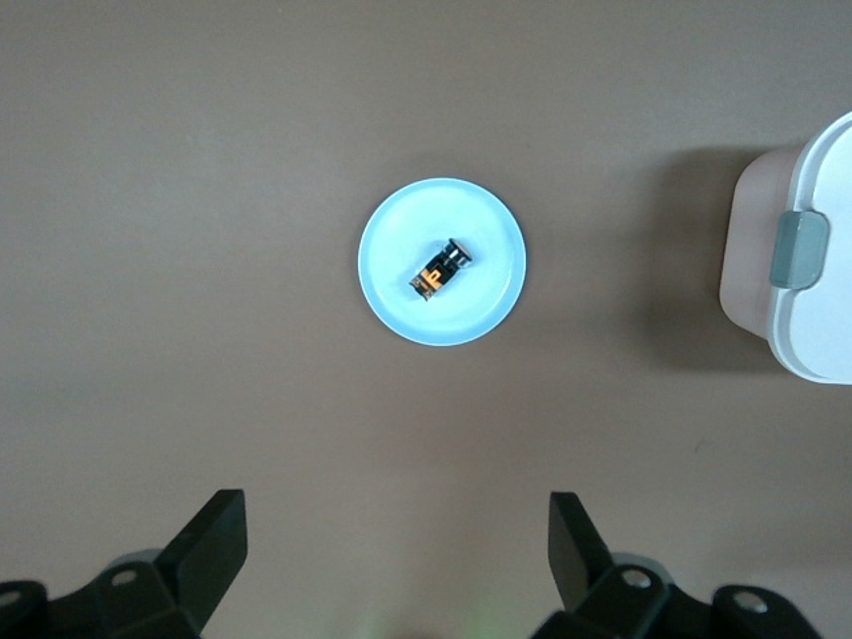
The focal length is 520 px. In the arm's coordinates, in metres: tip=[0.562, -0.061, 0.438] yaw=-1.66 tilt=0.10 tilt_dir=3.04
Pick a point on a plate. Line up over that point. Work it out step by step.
Plate: pixel (398, 305)
Where the gripper would land: (421, 307)
Gap right in the image: about -0.026 m
Gap up in the image: about 0.004 m
Image right, in the arm's axes = (cos(yaw), sin(yaw)) = (cos(-1.66), sin(-1.66)) = (-0.089, -0.996)
Image up, in the arm's axes = (-sin(yaw), cos(yaw)) = (0.996, -0.089)
Move = gap right * image right + gap up * image up = -0.026 * (-0.089, -0.996) + 0.004 * (0.996, -0.089) = (0.006, 0.026) m
Goal = tip + move = (0.562, -0.061) + (0.006, 0.026) = (0.568, -0.035) m
Length of the move = sqrt(0.006^2 + 0.026^2) = 0.027 m
Lined up already (within 0.02 m)? 0.027 >= 0.02, so no
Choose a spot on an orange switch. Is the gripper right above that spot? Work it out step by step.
Orange switch: pixel (442, 268)
Where the gripper would land: (421, 307)
Gap right in the image: about 0.024 m
Gap up in the image: about 0.048 m
Image right, in the arm's axes = (cos(yaw), sin(yaw)) = (cos(-1.66), sin(-1.66)) = (-0.089, -0.996)
Image up, in the arm's axes = (-sin(yaw), cos(yaw)) = (0.996, -0.089)
Move = gap right * image right + gap up * image up = 0.024 * (-0.089, -0.996) + 0.048 * (0.996, -0.089) = (0.046, -0.028) m
Goal = tip + move = (0.562, -0.061) + (0.046, -0.028) = (0.608, -0.089) m
Length of the move = sqrt(0.046^2 + (-0.028)^2) = 0.054 m
Lined up (within 0.02 m)? 0.054 >= 0.02, so no
